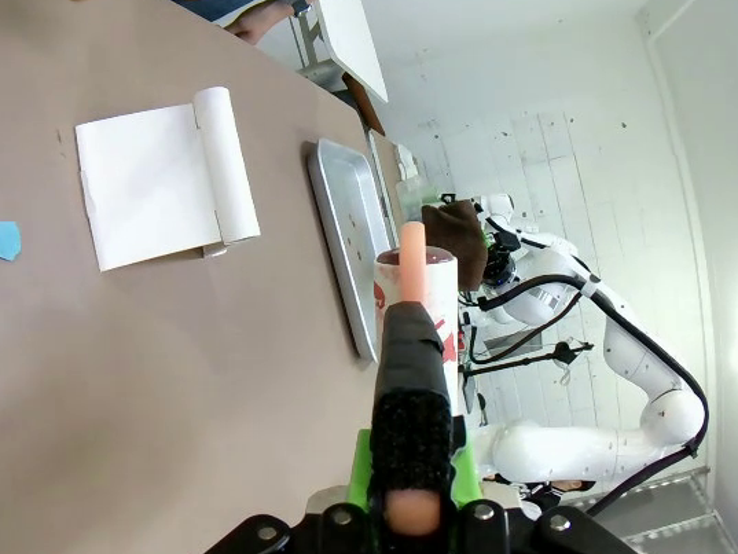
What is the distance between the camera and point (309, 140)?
2.436 ft

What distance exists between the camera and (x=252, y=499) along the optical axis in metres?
0.394

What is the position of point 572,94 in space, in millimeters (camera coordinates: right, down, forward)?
(1460, -1329, 3243)

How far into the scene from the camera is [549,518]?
0.095 m

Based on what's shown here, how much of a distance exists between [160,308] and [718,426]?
13.591 feet

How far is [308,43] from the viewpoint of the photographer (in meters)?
1.293

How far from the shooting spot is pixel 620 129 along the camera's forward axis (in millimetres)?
3181

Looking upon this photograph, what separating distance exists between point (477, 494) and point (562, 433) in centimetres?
90.2

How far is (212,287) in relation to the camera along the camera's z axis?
1.382ft

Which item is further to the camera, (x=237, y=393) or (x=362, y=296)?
(x=362, y=296)

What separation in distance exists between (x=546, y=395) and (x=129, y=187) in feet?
12.089

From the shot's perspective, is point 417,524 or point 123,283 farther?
point 123,283

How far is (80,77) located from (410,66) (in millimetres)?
3585

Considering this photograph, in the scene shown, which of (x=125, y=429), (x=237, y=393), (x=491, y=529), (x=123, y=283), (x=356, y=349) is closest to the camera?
(x=491, y=529)

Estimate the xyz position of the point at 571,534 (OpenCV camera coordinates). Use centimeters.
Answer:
(4.2, 5.3, 8.9)

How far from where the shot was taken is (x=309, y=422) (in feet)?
1.780

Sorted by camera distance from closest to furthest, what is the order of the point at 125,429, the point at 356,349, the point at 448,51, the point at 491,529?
1. the point at 491,529
2. the point at 125,429
3. the point at 356,349
4. the point at 448,51

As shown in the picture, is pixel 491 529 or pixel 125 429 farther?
pixel 125 429

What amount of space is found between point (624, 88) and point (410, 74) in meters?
1.600

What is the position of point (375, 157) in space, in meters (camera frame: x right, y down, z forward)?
(0.028, -0.500, 2.049)

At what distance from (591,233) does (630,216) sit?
318 millimetres

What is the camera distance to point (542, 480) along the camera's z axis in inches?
34.74

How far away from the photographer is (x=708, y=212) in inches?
111.52
